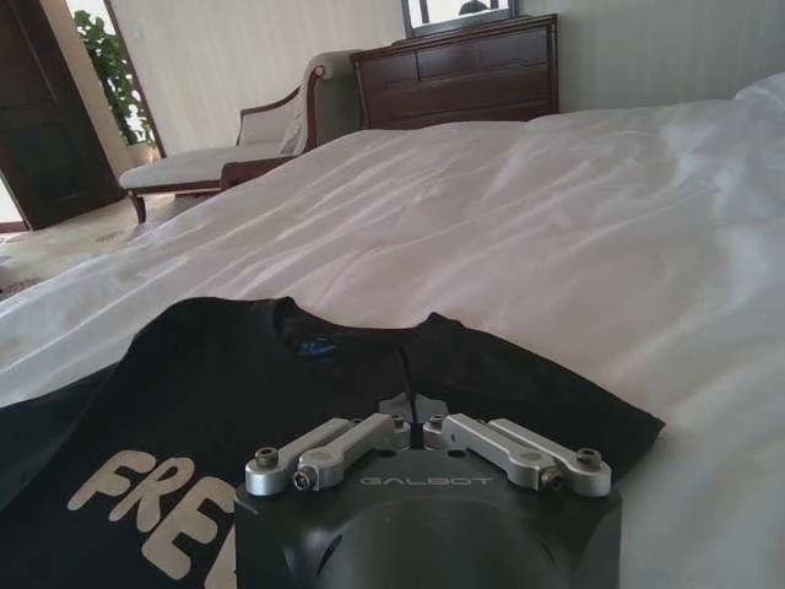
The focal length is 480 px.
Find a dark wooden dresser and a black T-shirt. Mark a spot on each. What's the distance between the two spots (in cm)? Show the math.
Dark wooden dresser: pixel (492, 73), depth ≈ 262.5 cm
Black T-shirt: pixel (222, 379), depth ≈ 39.0 cm
Gap in the image plane ≈ 149.3 cm
Depth gap = 262.5 - 39.0 = 223.5 cm
Distance = √(gap in the image plane² + depth gap²) = √(149.3² + 223.5²) = 268.8 cm
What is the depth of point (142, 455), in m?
0.328
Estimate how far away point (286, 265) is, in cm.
58.9
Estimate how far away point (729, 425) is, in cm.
28.5
